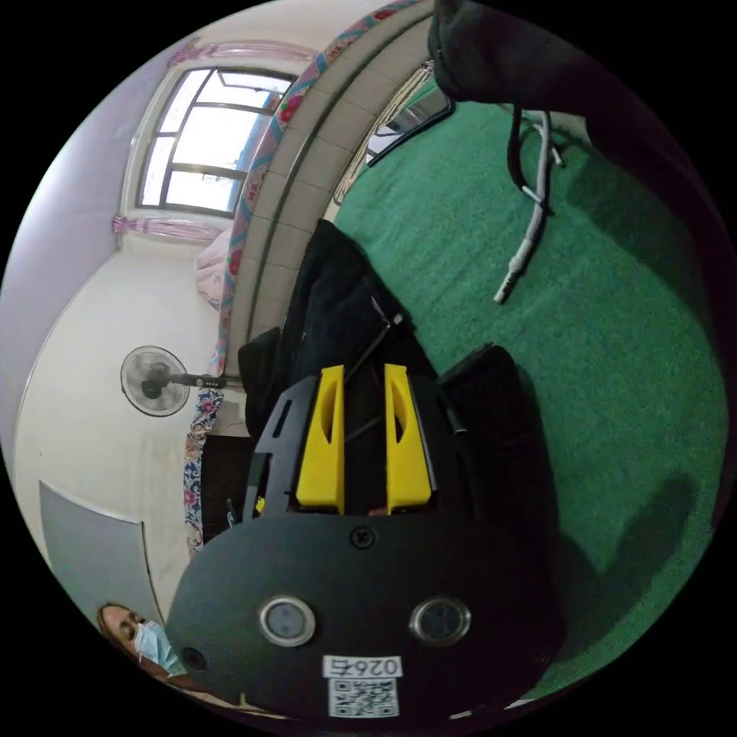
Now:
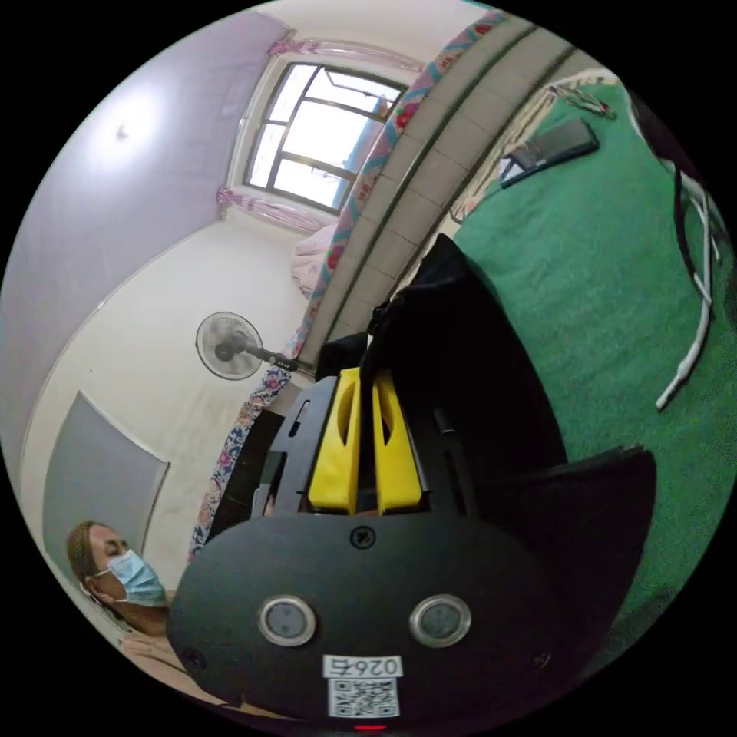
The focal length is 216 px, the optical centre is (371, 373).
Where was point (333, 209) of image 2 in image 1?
[228, 213]
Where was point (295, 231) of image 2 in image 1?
[194, 244]
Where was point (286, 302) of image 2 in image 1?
[198, 319]
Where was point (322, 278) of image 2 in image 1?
[227, 286]
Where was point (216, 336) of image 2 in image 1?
[140, 374]
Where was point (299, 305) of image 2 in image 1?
[211, 319]
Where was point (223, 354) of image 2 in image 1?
[150, 391]
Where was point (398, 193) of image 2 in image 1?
[286, 186]
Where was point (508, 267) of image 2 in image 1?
[374, 235]
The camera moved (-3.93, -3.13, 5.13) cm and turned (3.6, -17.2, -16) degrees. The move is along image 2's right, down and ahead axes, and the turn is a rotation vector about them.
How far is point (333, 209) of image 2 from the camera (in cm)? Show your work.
Same point in image 1: (228, 213)
Lens distortion: too large to triangulate
Estimated depth ~ 300.6 cm
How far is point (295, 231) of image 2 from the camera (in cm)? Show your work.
Same point in image 1: (194, 244)
Lens distortion: too large to triangulate
Estimated depth ~ 313.3 cm
